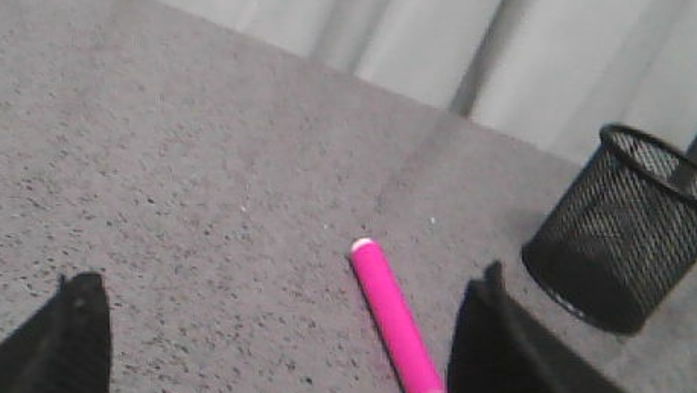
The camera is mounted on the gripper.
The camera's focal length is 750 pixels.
To reach the bin near (630, 249), the hand has to go right.
The lateral and vertical move bringing the gripper in line with the pen near (397, 338) is 5.2 cm right and 13.9 cm down.
The fingertips would draw level with the pen near (397, 338) after a forward move of 18.0 cm.
The camera depth at the bin near (630, 249) is 41.3 cm.
